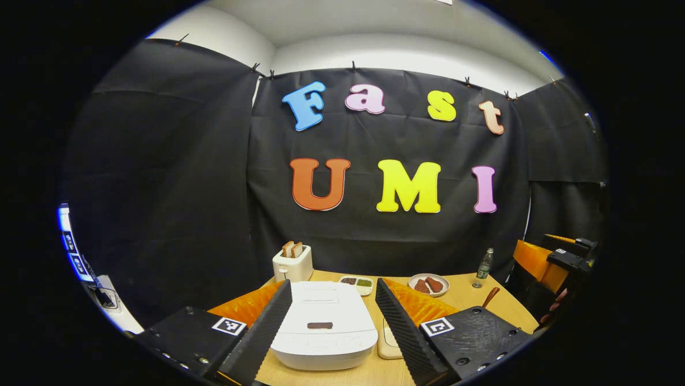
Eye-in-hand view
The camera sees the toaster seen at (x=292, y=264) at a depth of 59.5 centimetres.
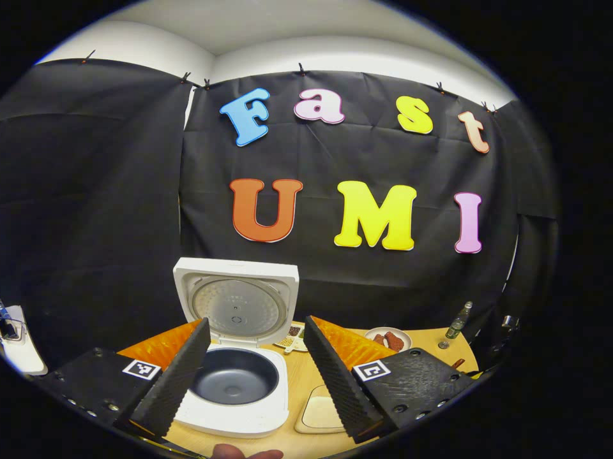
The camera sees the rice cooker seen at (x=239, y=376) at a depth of 34.0 centimetres.
